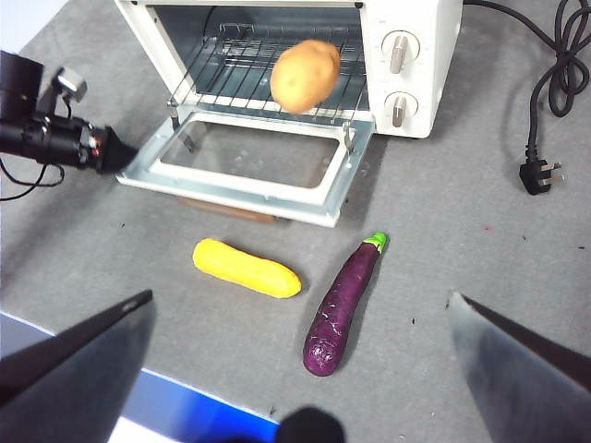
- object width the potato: 91 mm
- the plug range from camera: 440 mm
